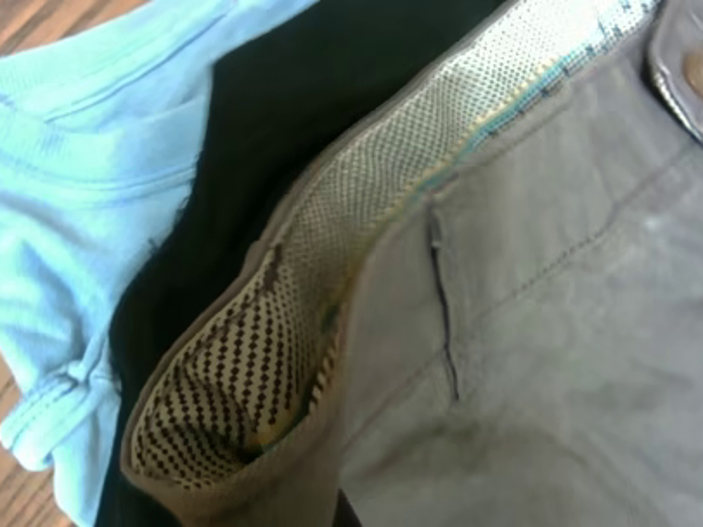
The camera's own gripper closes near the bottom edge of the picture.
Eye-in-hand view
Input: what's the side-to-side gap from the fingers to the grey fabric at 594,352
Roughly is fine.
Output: 0.10m to the right
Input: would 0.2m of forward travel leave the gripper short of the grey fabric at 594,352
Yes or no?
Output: no
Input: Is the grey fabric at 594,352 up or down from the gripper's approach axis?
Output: down
